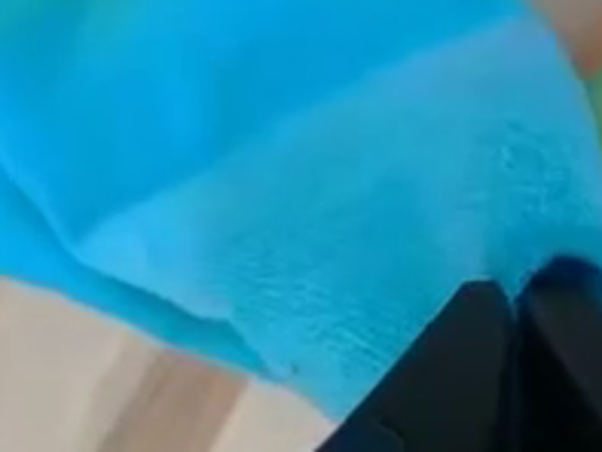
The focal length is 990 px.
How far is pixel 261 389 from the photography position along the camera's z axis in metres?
0.345

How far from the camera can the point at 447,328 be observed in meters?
0.091

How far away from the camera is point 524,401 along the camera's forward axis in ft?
0.300

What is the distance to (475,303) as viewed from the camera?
0.316ft

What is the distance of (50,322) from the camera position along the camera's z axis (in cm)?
34.8
